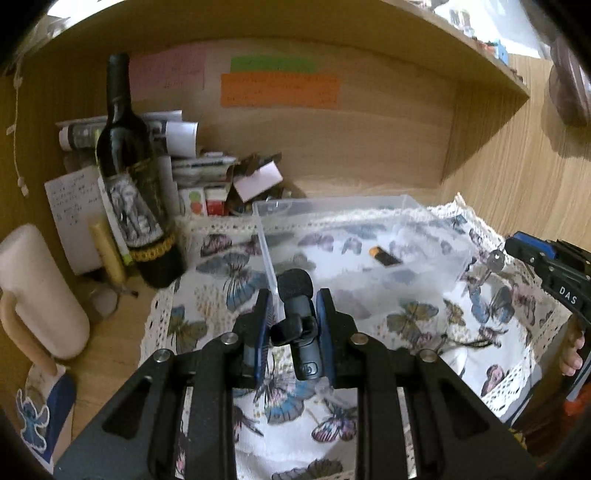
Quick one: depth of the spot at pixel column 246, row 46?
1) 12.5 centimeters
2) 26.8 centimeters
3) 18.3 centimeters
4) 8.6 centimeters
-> 2
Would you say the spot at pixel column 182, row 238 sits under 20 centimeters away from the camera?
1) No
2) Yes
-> 1
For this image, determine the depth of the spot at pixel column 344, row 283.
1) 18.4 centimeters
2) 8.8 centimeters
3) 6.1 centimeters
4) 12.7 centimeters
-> 1
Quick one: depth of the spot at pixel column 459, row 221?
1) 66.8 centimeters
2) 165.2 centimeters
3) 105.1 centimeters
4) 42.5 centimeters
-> 4
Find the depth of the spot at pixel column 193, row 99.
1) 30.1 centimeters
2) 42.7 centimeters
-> 1
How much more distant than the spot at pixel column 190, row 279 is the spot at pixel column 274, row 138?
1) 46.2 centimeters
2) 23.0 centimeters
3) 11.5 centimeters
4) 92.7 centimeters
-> 3
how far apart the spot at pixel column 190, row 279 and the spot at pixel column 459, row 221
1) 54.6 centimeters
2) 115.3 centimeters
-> 1
